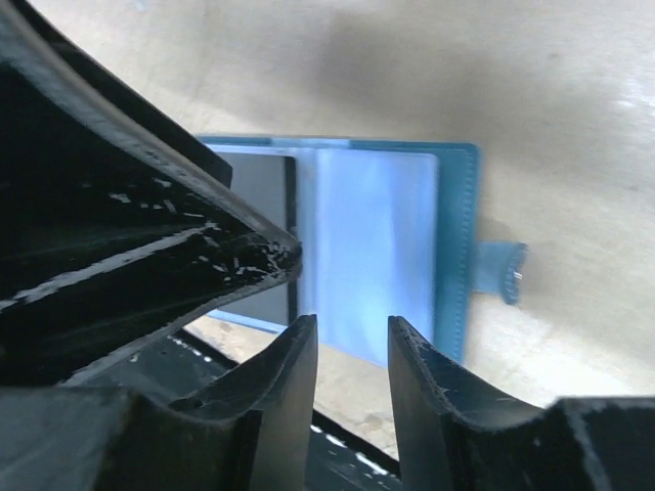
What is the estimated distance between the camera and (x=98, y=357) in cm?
10.3

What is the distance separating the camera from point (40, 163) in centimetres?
8.4

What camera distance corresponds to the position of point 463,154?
17.3 cm

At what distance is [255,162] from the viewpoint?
0.217 meters

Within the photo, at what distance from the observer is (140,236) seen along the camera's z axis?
0.102 m

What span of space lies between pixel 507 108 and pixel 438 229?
0.179ft

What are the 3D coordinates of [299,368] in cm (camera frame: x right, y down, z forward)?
(-0.6, 2.7, 9.7)

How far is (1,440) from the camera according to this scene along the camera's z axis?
0.032m

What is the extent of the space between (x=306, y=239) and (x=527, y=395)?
0.123 metres

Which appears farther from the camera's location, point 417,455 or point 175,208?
point 175,208

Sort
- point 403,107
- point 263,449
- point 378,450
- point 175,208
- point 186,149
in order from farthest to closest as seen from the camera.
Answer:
point 378,450, point 403,107, point 186,149, point 175,208, point 263,449

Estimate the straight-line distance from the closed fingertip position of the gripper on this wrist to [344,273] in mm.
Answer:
61

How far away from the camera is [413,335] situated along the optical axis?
0.118m

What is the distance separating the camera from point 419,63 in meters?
0.180

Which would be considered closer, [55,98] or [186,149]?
[55,98]

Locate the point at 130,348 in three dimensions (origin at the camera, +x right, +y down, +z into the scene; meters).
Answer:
(-0.046, 0.024, 0.106)

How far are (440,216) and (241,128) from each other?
11.2cm

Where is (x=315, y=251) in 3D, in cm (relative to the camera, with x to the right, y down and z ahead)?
(-0.5, 0.3, 21.1)

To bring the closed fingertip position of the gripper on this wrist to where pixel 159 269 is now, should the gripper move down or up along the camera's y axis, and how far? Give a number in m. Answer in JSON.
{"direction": "up", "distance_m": 0.022}

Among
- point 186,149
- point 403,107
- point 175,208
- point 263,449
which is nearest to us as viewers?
point 263,449

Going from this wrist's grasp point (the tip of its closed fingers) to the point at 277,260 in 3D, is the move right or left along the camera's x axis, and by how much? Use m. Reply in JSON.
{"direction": "left", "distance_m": 0.022}

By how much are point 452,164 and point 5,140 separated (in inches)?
5.64

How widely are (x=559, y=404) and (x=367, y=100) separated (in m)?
0.179

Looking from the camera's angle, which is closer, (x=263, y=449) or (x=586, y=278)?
(x=263, y=449)

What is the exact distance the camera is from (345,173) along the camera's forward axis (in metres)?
0.196

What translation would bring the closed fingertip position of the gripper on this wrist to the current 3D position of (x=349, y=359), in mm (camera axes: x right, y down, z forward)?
(4, 31, 84)
